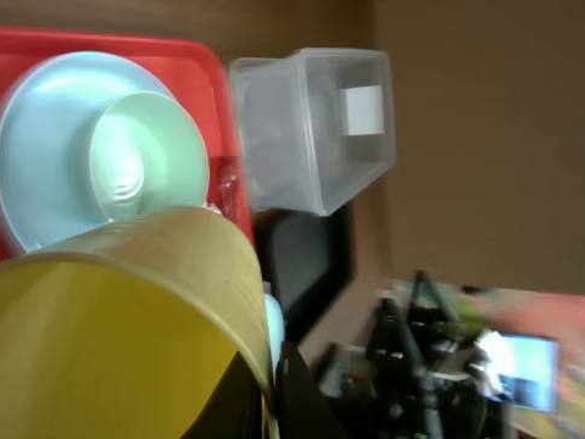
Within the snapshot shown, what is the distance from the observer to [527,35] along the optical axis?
2.520 feet

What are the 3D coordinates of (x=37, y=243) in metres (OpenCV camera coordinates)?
(-0.185, 0.017, 0.275)

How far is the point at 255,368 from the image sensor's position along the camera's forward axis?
0.242 ft

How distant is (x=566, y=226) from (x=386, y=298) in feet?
1.864

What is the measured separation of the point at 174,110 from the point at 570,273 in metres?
0.869

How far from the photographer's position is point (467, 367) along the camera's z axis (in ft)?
1.471

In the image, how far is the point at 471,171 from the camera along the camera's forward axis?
2.862ft

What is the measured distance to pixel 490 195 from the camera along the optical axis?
0.866 m

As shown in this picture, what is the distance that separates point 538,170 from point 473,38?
295 millimetres

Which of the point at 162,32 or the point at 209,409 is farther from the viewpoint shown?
the point at 162,32

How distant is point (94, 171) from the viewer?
0.310 meters

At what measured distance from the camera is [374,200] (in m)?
0.911

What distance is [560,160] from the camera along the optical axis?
2.600 feet

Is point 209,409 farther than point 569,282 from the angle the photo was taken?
No

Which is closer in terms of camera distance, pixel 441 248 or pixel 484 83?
pixel 484 83

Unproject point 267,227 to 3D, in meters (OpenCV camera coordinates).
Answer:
(-0.034, 0.011, 0.530)

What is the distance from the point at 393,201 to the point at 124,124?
0.752 metres

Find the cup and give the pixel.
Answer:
(88, 329)
